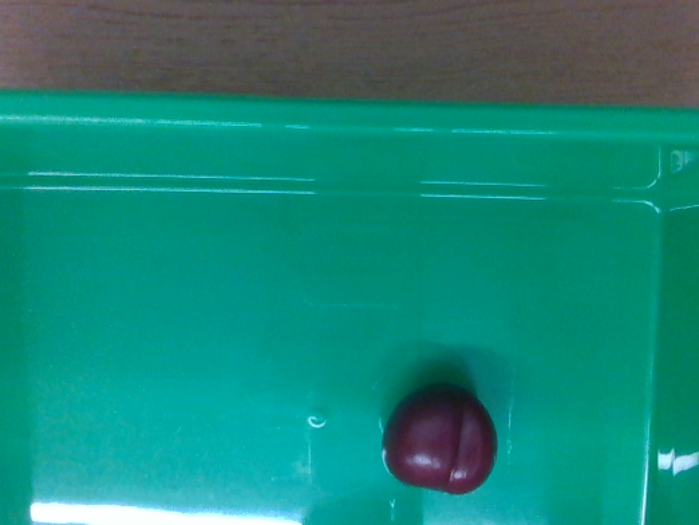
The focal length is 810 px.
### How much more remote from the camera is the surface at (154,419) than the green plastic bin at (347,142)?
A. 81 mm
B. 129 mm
B

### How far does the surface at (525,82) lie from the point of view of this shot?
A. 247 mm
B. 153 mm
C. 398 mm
C

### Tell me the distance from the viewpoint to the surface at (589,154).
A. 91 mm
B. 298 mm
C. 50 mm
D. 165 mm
B

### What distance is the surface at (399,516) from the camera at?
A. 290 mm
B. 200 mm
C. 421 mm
C

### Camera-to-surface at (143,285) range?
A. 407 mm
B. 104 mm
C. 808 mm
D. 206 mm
A

